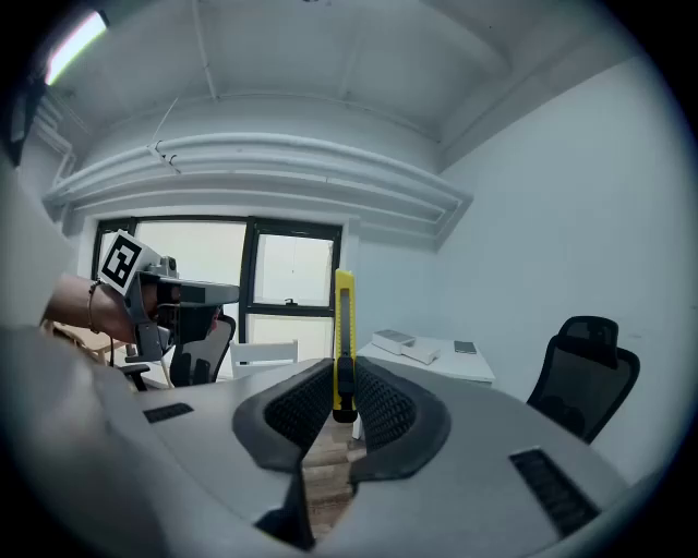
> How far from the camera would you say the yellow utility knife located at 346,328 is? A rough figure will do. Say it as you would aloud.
Eleven centimetres.
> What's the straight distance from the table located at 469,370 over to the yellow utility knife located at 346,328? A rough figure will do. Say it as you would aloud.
Ninety-nine centimetres.
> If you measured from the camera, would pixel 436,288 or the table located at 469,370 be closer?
The table located at 469,370.
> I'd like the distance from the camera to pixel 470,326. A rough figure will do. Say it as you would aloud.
One hundred twenty centimetres.
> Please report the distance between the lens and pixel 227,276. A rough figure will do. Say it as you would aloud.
One hundred thirty-nine centimetres.
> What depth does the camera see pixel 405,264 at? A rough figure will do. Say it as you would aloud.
One hundred sixty centimetres.
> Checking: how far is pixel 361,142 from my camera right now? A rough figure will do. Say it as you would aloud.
One hundred forty centimetres.
